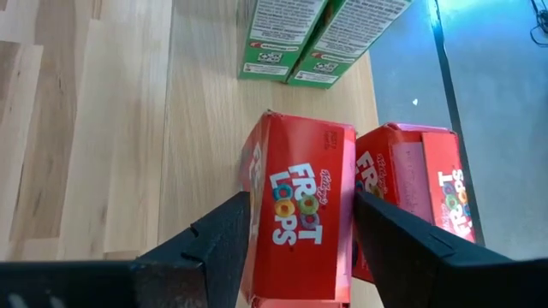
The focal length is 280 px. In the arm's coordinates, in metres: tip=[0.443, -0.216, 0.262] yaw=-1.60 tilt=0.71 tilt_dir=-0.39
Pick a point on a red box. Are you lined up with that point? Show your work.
Red box: at (299, 217)
Spot straight below the gripper: (306, 201)
Gap right in the image ≈ -0.006 m
Gap up in the image ≈ -0.007 m
Image right, in the arm's axes = (cos(yaw), sin(yaw)) = (cos(-1.60), sin(-1.60)) = (-0.029, -1.000)
Image up, in the arm's axes = (-sin(yaw), cos(yaw)) = (1.000, -0.029)
Move = gap right × image right + gap up × image up = -0.006 × (-0.029, -1.000) + (-0.007) × (1.000, -0.029) = (-0.007, 0.006) m
Goal = tip + move = (0.443, -0.216) + (-0.007, 0.006) = (0.436, -0.210) m
Length of the move = √((-0.007)² + 0.006²) = 0.009 m
Lined up (within 0.02 m)? 0.009 < 0.02, so yes
